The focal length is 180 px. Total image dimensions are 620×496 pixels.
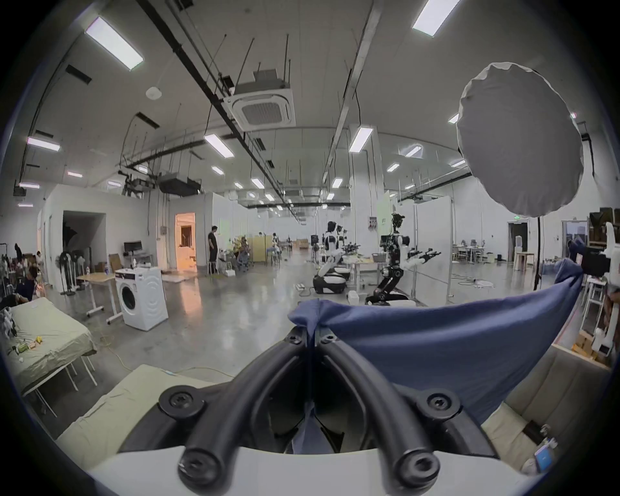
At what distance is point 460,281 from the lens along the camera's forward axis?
396.8 centimetres

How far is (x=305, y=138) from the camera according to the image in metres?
5.88

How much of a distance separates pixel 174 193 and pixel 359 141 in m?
6.58

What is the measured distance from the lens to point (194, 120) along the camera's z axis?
367.3 cm

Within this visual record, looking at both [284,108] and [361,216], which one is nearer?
[284,108]

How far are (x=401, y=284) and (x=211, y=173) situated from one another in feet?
24.70

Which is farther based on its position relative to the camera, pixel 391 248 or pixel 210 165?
pixel 210 165

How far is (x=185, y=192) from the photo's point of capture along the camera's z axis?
571.4cm

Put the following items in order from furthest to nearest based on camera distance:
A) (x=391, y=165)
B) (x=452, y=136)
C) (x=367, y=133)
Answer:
(x=391, y=165)
(x=452, y=136)
(x=367, y=133)

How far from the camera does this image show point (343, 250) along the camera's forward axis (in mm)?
3821

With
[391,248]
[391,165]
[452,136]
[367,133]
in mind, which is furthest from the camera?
[391,165]

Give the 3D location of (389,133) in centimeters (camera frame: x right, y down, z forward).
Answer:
(294.9, -426.8, 551.7)

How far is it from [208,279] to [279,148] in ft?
17.65

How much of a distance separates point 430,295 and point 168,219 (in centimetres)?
861.1

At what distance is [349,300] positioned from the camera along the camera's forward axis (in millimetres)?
3355

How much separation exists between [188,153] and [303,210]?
5062 mm

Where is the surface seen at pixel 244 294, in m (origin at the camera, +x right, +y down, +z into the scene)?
(-1.486, 1.046, 3.930)

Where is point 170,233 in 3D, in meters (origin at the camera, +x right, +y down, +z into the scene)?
(-5.412, -0.587, 5.780)

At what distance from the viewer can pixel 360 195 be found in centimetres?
576.0

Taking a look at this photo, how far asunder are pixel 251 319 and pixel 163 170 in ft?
21.21

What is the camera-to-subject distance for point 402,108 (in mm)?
3939

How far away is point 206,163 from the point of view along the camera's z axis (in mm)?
6021

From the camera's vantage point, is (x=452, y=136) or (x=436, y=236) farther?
(x=452, y=136)
